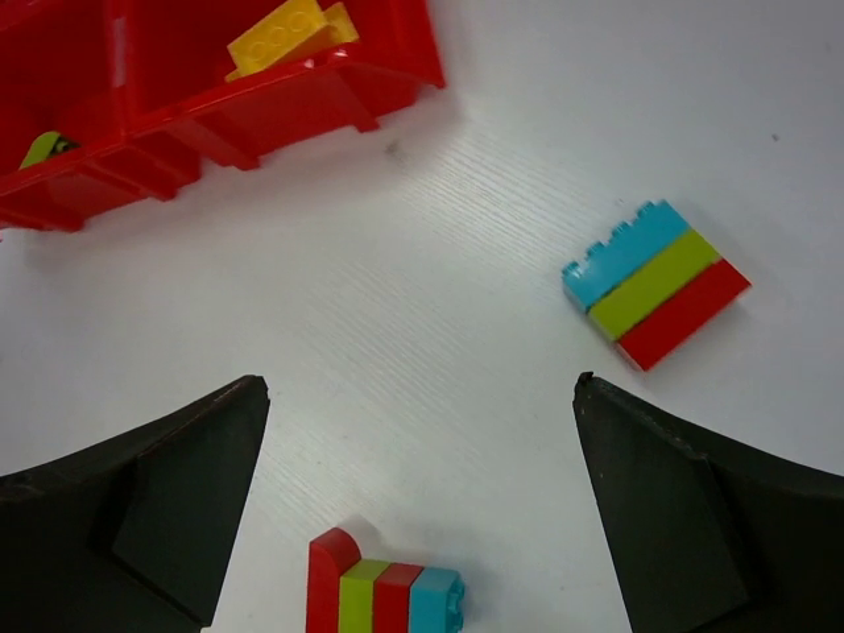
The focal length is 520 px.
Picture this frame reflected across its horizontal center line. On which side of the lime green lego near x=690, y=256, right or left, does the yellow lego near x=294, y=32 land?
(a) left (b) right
(a) left
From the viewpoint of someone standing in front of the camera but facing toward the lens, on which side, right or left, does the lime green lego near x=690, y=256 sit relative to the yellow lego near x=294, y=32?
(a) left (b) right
(a) left
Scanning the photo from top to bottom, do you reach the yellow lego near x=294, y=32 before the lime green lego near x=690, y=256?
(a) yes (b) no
(a) yes
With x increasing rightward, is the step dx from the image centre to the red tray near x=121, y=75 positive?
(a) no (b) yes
(a) no
